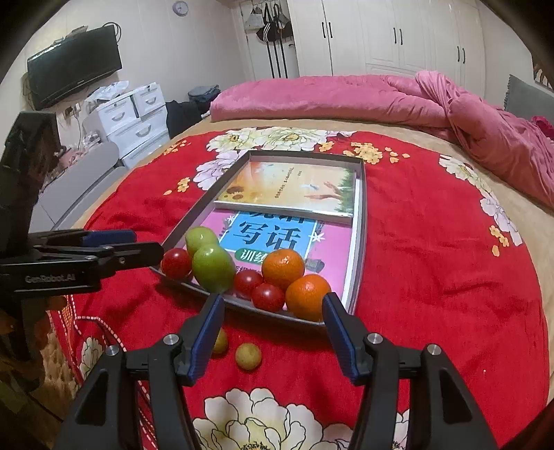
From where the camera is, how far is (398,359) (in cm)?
5.9

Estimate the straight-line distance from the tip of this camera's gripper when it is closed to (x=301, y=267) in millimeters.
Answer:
71

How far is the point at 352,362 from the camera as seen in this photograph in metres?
0.066

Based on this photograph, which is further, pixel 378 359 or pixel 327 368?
pixel 327 368

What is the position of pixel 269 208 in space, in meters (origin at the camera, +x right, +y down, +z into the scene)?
(-0.007, -0.046, 0.284)

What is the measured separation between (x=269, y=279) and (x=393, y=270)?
5.22 inches

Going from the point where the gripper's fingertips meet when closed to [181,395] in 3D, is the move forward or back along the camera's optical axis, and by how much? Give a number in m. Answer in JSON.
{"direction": "back", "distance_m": 0.079}

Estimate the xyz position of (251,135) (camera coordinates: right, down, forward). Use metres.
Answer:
(-0.060, -0.275, 0.497)

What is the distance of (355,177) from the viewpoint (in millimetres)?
324

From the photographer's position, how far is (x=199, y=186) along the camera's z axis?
364 mm

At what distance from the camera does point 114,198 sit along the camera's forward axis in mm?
406

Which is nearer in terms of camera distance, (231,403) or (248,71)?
(231,403)

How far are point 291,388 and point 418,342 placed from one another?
121mm

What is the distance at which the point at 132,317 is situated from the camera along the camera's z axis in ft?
0.662

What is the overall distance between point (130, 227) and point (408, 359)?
1.412ft

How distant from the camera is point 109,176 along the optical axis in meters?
0.934

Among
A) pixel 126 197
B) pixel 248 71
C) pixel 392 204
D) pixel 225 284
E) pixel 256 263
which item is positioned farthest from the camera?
pixel 248 71

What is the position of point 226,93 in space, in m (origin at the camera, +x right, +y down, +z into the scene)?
(-0.206, -0.634, 0.728)

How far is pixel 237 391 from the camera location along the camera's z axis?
0.148 meters

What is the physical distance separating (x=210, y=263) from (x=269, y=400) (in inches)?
5.23

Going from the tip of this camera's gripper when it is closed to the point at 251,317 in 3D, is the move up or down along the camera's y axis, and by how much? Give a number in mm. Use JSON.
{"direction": "down", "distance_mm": 35}

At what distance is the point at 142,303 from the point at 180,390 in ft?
0.682

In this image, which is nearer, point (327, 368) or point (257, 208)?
point (327, 368)

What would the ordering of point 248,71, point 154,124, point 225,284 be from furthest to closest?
point 248,71 → point 154,124 → point 225,284

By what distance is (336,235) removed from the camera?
252mm

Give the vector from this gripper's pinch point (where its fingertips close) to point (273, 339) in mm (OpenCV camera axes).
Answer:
(-3, 51, 50)

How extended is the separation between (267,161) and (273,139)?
124 mm
